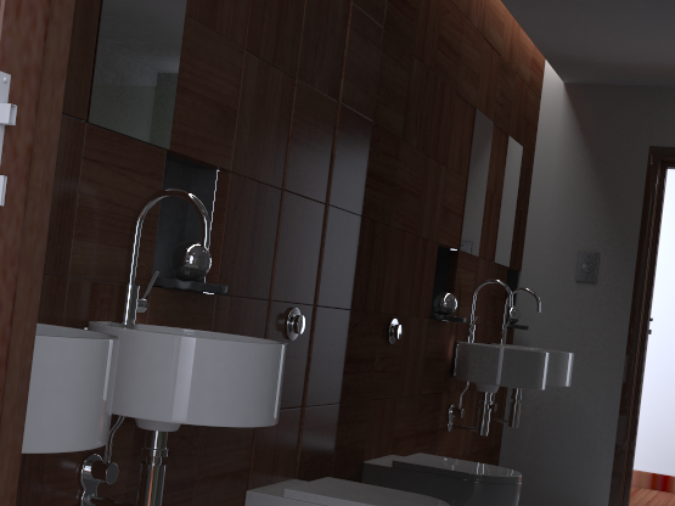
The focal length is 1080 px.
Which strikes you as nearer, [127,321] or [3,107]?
[3,107]

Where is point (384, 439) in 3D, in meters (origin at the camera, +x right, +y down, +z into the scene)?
(0.16, 0.62, 3.54)

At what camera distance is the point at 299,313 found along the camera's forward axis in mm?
3231

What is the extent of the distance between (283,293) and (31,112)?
2177mm

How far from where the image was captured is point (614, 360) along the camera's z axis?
329cm

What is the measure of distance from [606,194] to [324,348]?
1002 mm

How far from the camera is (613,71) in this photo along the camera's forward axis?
3372mm

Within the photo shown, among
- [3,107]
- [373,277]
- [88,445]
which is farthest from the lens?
[373,277]

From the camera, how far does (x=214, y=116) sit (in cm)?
269

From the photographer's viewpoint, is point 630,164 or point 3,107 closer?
point 3,107

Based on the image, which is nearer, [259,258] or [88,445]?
[88,445]

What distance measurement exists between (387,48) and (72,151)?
1.72 m

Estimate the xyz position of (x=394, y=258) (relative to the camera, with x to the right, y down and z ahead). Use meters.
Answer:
(0.19, 0.02, 3.58)

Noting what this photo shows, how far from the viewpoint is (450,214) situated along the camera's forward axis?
139 inches

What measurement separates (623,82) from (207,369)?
1.88 m

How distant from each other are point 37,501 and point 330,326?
1.46 meters

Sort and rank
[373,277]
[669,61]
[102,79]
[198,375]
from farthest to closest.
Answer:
[373,277] → [669,61] → [102,79] → [198,375]

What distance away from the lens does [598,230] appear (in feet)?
11.0

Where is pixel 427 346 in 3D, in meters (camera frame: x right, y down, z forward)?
(0.29, 0.30, 3.51)

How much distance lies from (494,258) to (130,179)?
1.46 metres

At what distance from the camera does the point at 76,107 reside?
2169 millimetres

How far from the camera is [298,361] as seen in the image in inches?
129

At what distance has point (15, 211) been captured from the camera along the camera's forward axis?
971 millimetres
